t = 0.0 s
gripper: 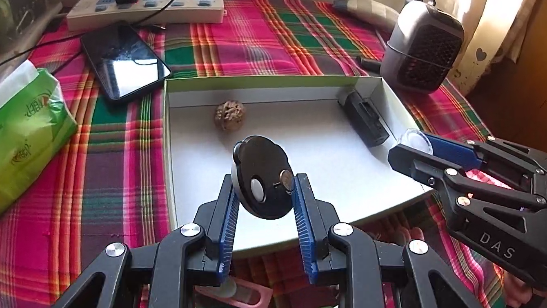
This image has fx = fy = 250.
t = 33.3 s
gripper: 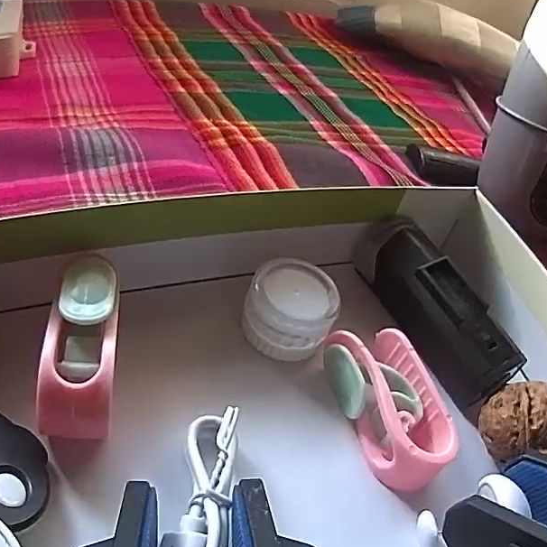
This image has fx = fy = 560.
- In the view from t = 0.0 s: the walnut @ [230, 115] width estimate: 2.5 centimeters
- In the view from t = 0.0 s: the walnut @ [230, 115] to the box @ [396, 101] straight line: 18.5 centimeters
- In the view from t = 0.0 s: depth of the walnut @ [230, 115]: 20.6 centimeters
